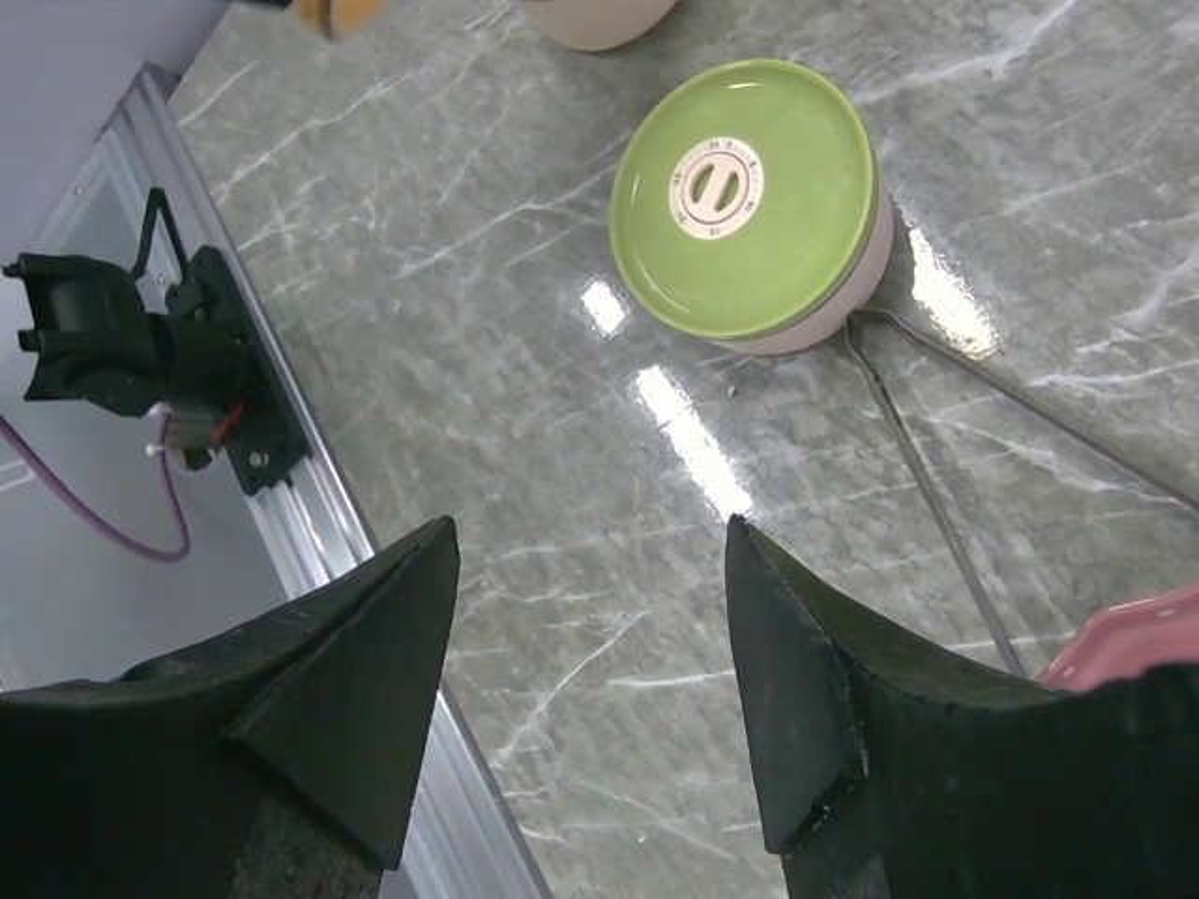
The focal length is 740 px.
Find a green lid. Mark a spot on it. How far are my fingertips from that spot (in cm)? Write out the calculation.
Where the fingertips would meet: pixel (587, 537), depth ≈ 14.9 cm
Green lid: pixel (742, 195), depth ≈ 30.7 cm
Ahead = object depth − fingertip depth = 30.7 − 14.9 = 15.8 cm
Right of the fingertips ≈ 5.9 cm
Down from the fingertips ≈ -12.3 cm
Total distance = √(ahead² + right² + down²) = √(15.8² + 5.9² + (-12.3)²) = 20.9 cm
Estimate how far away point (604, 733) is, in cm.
40.9
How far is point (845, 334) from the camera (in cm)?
34.7
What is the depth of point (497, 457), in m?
0.448
